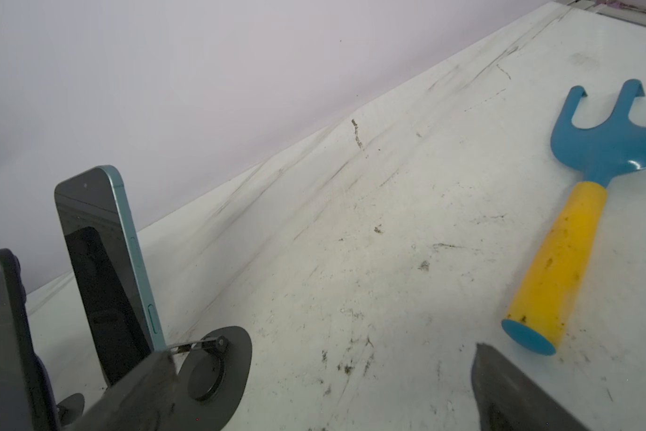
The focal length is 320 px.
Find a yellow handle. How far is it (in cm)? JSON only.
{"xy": [541, 305], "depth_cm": 16.1}
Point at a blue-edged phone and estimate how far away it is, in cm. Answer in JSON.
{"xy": [90, 196], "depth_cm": 20.5}
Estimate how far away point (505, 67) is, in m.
0.346
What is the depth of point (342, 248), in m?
0.290
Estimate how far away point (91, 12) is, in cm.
40.2
